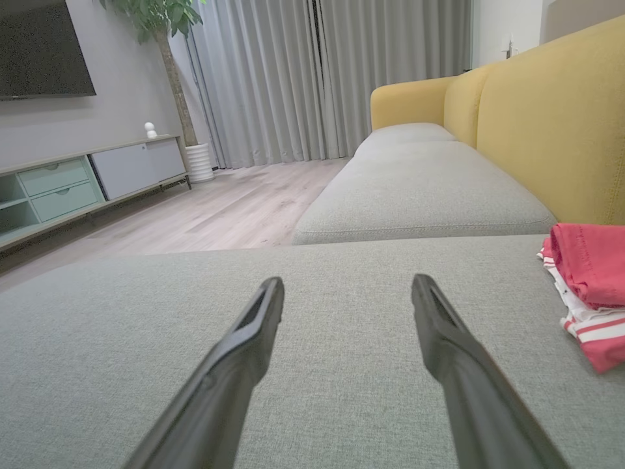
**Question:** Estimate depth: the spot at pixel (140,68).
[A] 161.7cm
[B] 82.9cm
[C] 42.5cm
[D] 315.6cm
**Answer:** D

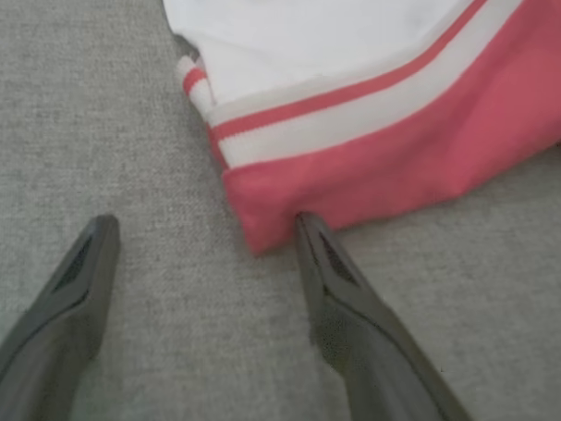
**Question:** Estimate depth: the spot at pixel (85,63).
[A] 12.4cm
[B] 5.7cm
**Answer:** A

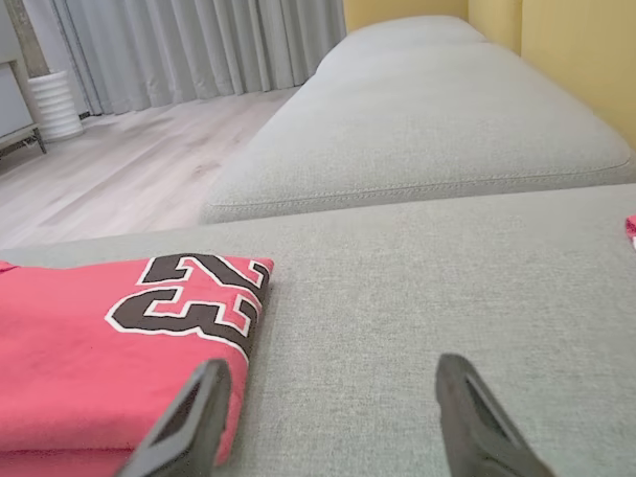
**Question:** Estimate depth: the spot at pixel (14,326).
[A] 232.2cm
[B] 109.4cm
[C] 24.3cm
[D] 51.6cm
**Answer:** C

